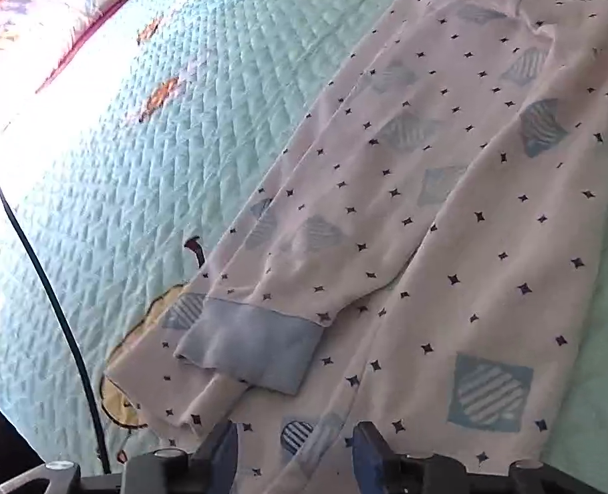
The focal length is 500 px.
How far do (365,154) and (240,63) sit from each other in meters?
0.271

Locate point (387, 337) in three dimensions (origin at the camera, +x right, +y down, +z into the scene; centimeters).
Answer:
(3.3, 3.5, 19.1)

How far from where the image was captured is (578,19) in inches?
9.37

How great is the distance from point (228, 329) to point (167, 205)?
0.175m

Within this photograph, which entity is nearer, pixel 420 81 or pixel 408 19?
pixel 420 81

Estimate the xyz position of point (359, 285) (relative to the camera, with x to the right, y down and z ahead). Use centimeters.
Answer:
(2.5, 1.7, 21.9)

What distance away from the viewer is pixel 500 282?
0.595ft

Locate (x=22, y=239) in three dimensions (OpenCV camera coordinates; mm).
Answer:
(-347, -19, 549)

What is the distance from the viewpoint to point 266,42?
48.4 cm

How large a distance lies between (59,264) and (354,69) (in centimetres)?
31.8

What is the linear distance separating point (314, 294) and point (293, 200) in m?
0.073

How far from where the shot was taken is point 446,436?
0.524 ft

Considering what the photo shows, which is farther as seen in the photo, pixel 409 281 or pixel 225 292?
pixel 225 292

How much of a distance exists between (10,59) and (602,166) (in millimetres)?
1193

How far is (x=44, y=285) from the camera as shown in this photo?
1.380 feet

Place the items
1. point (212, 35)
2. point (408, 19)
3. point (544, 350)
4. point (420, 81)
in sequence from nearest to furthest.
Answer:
point (544, 350) < point (420, 81) < point (408, 19) < point (212, 35)

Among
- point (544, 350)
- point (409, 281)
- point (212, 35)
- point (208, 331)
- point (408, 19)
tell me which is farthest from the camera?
point (212, 35)

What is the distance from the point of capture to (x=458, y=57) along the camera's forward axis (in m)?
0.280

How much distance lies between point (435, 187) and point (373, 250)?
0.043m

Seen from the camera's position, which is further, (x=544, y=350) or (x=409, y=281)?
(x=409, y=281)

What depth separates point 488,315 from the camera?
17.6cm

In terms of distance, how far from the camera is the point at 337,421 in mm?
187

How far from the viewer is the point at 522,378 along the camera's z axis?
0.518ft
